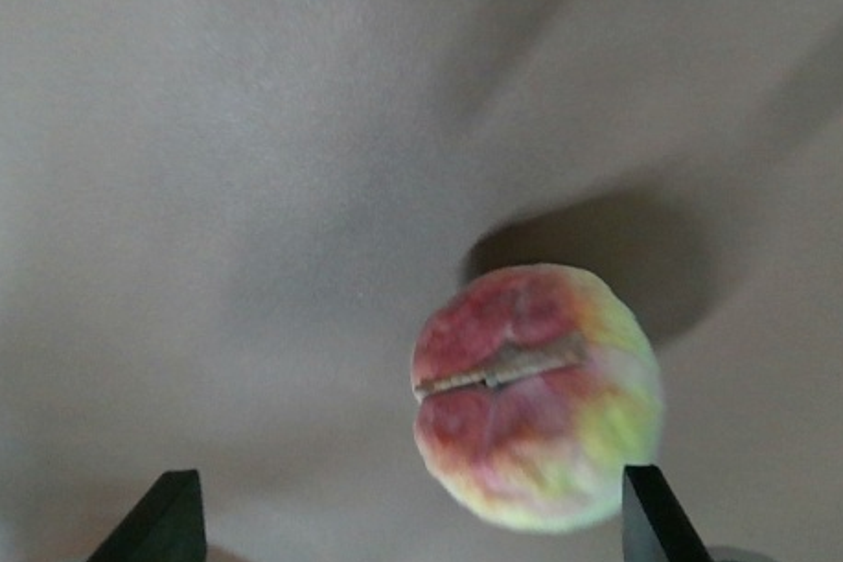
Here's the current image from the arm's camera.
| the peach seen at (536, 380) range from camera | 18.4 cm |
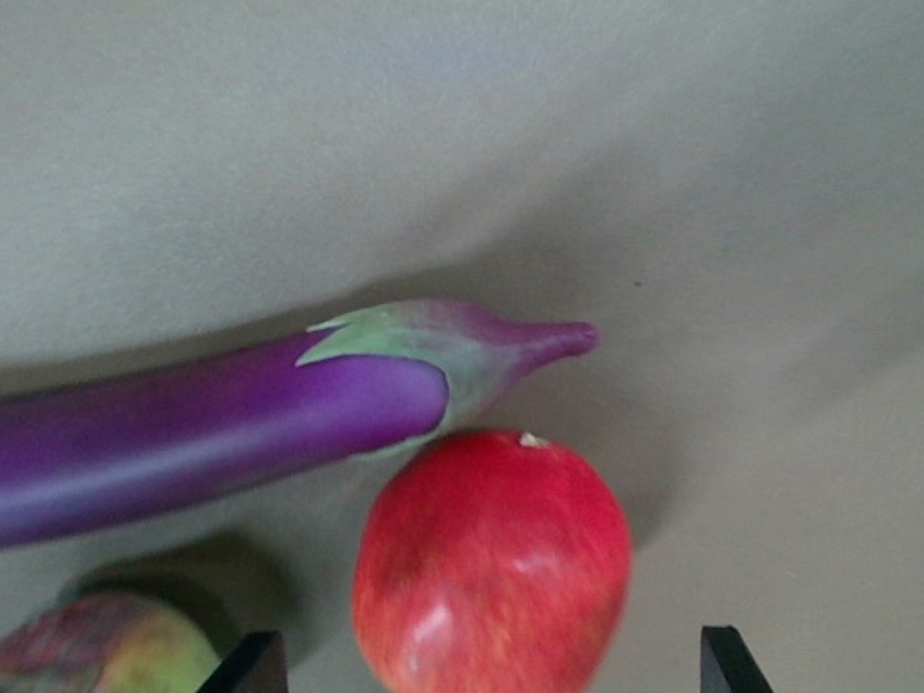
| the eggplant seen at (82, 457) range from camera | 16.3 cm |
